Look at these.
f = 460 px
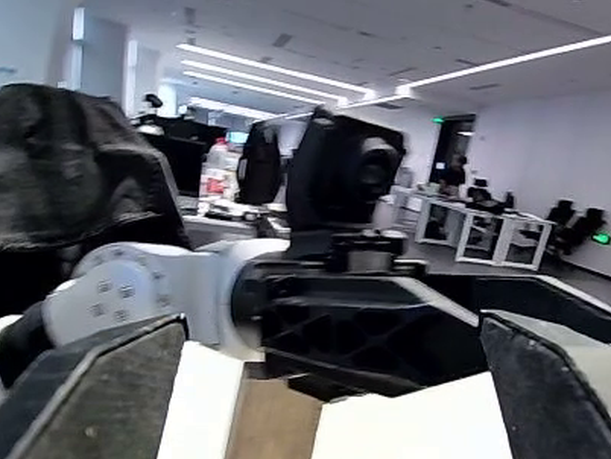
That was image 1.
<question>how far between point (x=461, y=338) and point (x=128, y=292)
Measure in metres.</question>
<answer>about 0.155 metres</answer>
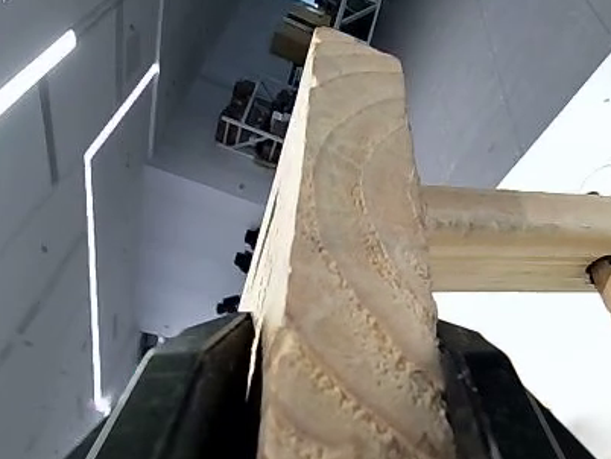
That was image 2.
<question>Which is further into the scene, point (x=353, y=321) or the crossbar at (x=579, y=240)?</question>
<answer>the crossbar at (x=579, y=240)</answer>
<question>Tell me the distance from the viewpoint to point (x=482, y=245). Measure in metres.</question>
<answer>about 0.130 metres</answer>
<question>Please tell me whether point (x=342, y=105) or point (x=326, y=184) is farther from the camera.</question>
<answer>point (x=342, y=105)</answer>
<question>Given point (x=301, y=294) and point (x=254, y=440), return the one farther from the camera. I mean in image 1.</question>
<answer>point (x=254, y=440)</answer>
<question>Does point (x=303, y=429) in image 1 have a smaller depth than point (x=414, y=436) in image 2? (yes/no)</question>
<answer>no</answer>
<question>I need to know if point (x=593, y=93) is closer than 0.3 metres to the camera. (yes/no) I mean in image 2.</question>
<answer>no</answer>
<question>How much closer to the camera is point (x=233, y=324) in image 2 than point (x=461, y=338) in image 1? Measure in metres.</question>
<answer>0.024 metres</answer>
